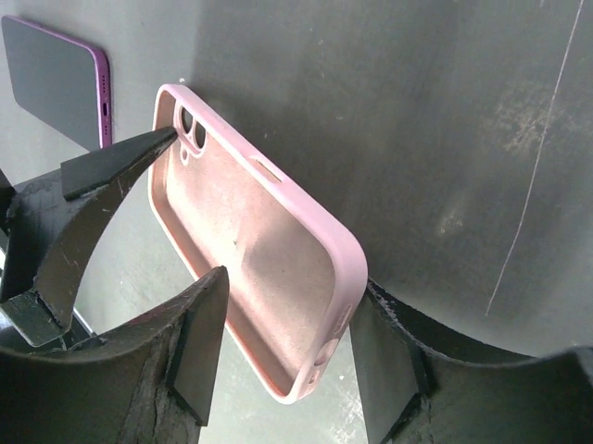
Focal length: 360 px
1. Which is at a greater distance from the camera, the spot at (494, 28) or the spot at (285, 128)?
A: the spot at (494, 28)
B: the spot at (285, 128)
B: the spot at (285, 128)
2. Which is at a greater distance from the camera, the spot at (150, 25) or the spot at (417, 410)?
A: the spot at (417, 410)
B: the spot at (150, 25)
B: the spot at (150, 25)
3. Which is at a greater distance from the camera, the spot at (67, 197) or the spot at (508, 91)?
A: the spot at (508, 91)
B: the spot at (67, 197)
B: the spot at (67, 197)
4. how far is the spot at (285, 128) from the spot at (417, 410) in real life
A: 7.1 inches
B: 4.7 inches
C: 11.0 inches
B: 4.7 inches
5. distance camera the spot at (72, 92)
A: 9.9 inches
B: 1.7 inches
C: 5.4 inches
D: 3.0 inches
A: 9.9 inches
